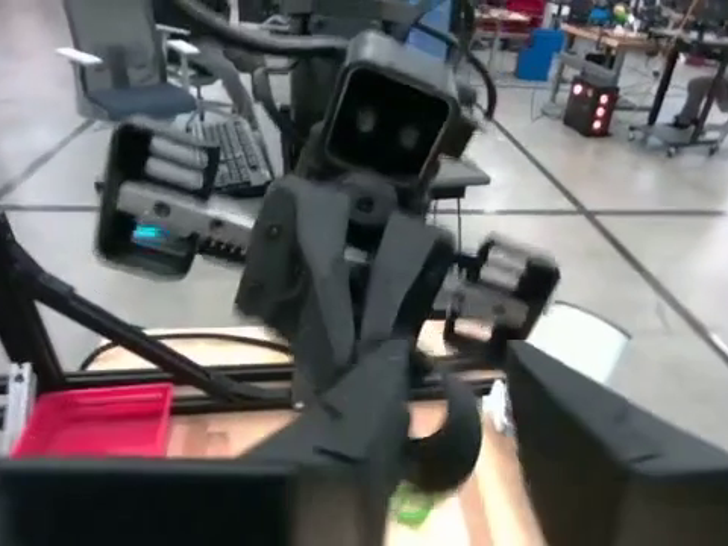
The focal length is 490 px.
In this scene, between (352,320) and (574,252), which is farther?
(574,252)

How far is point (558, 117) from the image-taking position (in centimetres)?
497.7

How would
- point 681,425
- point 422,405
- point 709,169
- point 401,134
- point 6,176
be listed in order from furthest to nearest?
point 709,169, point 6,176, point 681,425, point 422,405, point 401,134

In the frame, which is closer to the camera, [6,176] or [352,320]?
[352,320]

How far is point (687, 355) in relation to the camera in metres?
2.026

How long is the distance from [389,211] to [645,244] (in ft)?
10.313

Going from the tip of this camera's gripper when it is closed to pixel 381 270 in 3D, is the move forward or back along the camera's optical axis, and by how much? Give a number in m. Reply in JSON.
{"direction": "forward", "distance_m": 0.060}

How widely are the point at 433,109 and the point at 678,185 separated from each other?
13.968 feet

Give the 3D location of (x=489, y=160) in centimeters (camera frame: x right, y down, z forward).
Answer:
(99.5, -89.5, 383.6)

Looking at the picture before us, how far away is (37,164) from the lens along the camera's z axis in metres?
3.247

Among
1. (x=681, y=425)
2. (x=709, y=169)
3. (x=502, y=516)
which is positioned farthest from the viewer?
(x=709, y=169)

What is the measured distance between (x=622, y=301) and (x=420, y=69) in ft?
8.269

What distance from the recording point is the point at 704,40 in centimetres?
375.7

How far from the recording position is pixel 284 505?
0.037 meters

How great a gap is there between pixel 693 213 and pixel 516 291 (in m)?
3.779

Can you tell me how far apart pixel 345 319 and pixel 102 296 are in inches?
91.21

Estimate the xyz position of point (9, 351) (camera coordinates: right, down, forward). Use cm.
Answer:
(-40.2, 8.9, 59.8)

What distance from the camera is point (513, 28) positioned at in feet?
18.543

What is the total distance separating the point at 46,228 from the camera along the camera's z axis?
262.8 cm

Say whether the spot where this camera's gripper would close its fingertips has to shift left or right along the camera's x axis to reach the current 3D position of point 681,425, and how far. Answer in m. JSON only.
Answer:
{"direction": "right", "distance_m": 1.152}

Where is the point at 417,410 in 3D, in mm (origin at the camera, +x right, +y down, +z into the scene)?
(78, 196, 699)

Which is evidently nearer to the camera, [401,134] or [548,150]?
[401,134]

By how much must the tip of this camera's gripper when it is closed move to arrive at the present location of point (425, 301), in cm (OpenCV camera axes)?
(0.3, -0.8, 8.1)

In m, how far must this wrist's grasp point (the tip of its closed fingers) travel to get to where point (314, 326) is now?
0.055

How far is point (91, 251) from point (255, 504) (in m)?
2.743

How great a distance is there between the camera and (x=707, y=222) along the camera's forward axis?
10.260 ft

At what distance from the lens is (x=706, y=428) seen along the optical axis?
1.697 metres
